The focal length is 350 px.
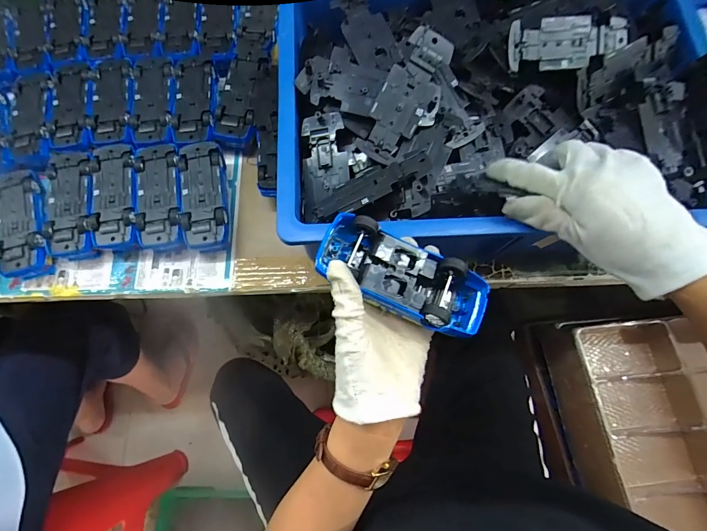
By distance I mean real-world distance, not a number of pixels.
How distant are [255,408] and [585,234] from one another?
55.9cm

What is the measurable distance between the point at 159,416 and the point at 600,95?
46.05 inches

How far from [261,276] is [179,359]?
786 mm

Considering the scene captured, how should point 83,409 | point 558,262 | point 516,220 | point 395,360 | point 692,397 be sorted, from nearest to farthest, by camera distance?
point 395,360, point 516,220, point 558,262, point 692,397, point 83,409

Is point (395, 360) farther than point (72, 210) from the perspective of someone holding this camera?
No

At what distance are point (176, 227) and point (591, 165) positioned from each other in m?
0.408

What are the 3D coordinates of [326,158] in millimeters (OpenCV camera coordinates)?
(-29, -108, 368)

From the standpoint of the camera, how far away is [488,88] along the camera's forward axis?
383mm

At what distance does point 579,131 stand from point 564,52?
0.266ft

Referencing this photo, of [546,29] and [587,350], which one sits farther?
[587,350]

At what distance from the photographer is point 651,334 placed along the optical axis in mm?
629

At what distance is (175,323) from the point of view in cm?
103.2

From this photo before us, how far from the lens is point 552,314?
120.7 centimetres

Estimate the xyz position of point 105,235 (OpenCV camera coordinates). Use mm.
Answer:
(-286, -34, 390)

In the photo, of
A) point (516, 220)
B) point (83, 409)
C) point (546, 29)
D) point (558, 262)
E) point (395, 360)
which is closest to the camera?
point (395, 360)

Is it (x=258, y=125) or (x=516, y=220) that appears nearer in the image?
(x=516, y=220)

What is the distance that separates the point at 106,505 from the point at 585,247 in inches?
38.58

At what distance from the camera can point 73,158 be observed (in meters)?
0.415

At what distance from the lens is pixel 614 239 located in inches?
11.48

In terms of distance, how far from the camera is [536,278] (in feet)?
1.429

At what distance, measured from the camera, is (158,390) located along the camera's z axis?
2.914 feet

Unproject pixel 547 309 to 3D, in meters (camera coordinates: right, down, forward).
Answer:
(0.632, 0.148, 1.212)

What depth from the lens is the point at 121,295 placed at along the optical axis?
1.327 ft
